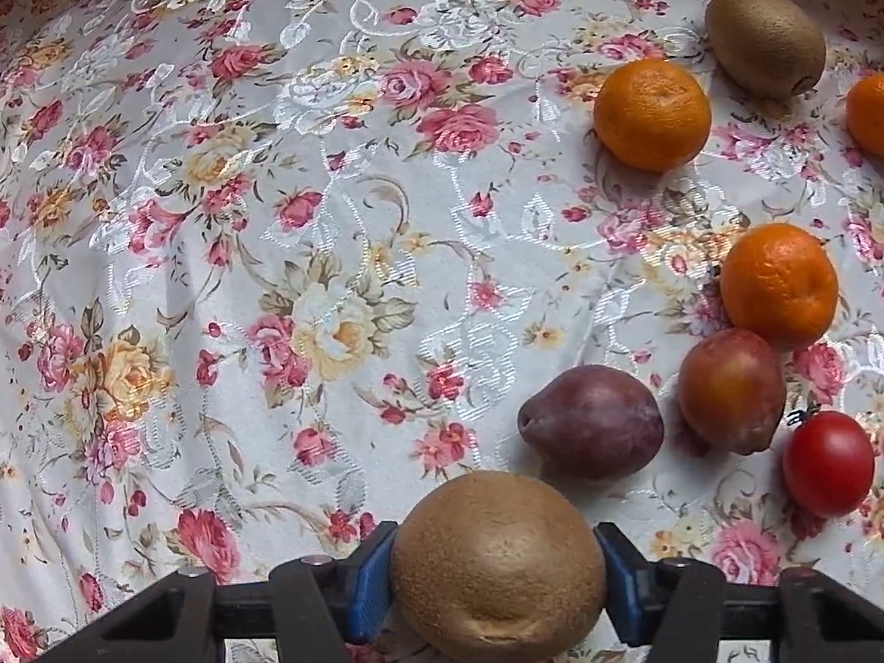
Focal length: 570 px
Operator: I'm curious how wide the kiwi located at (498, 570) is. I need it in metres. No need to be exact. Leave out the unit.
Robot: 0.04
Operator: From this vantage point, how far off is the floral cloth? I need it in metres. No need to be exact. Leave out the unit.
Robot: 0.18
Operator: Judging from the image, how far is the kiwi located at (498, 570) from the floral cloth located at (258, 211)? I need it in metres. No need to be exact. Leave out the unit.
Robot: 0.15
